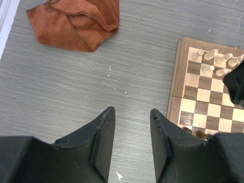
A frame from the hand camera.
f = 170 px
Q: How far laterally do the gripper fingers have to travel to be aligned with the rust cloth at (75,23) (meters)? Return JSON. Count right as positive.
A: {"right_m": -0.122}
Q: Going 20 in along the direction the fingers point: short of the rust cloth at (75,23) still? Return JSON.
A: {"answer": false}
